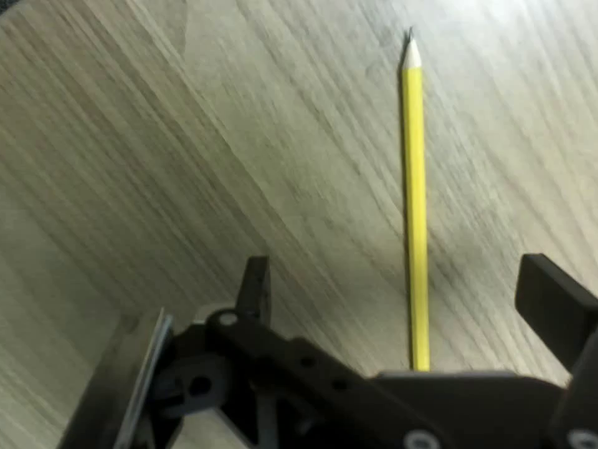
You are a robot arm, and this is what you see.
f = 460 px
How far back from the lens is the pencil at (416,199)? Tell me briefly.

Close to 19.3 centimeters.

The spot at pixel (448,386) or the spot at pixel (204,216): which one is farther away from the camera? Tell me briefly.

My answer is the spot at pixel (204,216).

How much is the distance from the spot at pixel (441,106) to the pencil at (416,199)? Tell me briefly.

Approximately 3.9 centimeters.

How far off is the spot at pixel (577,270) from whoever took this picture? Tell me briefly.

Its depth is about 20.5 centimeters.

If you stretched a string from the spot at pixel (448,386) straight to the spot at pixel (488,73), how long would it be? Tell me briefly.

approx 13.4 centimeters

